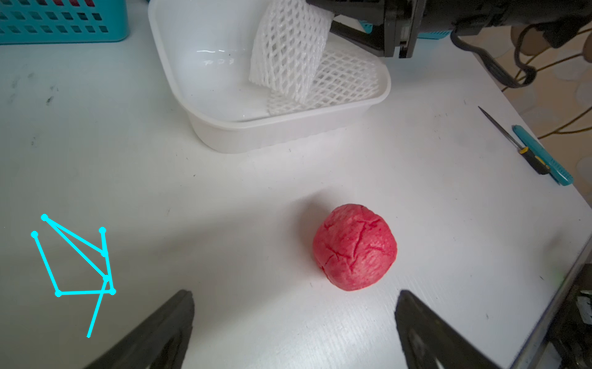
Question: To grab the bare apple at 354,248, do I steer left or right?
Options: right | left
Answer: right

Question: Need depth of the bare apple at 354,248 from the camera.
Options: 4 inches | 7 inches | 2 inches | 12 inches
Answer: 7 inches

